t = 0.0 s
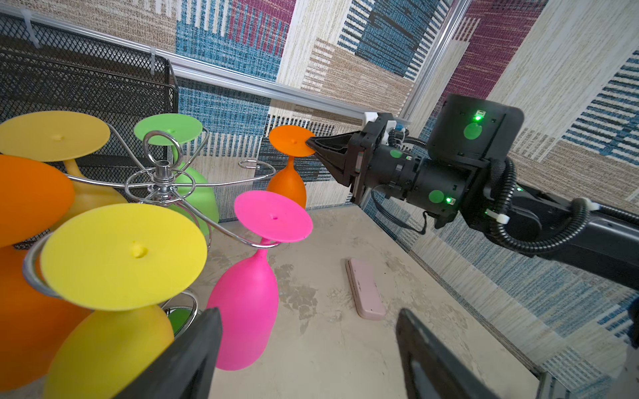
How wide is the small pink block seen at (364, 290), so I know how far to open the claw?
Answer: About 2.8 inches.
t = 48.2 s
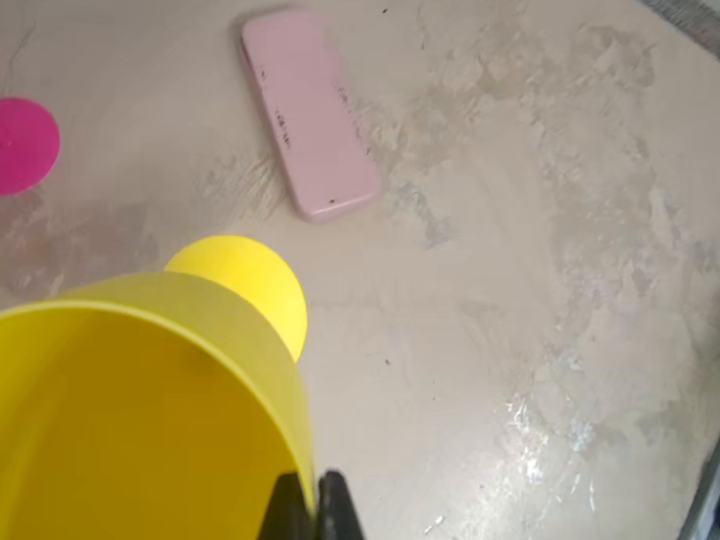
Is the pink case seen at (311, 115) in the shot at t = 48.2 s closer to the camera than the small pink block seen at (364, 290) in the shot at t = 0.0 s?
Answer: Yes.
